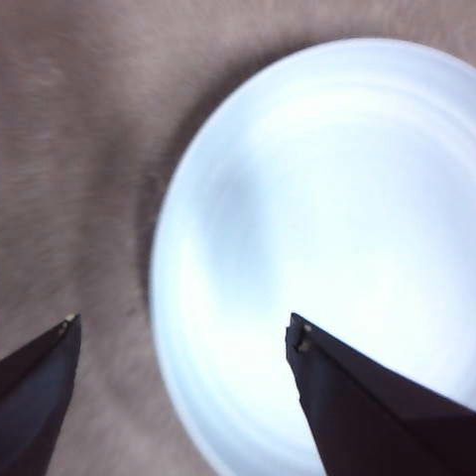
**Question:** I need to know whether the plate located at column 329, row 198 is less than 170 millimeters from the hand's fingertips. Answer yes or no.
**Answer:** yes

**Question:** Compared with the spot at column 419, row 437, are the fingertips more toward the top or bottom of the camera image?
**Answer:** top

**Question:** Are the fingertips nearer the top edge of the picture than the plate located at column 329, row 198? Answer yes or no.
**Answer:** no

